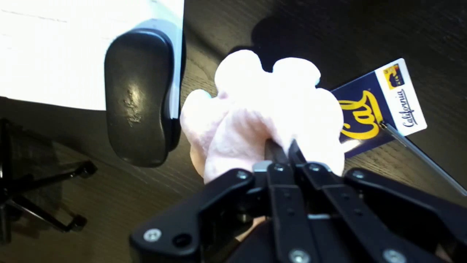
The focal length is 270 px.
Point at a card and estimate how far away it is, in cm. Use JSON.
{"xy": [377, 106], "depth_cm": 31.6}
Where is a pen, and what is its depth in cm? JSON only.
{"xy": [423, 157], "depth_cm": 33.8}
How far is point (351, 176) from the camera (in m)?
0.121
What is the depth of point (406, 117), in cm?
31.8
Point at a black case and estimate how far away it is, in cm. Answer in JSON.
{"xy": [140, 99], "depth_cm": 30.3}
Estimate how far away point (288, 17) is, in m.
0.294
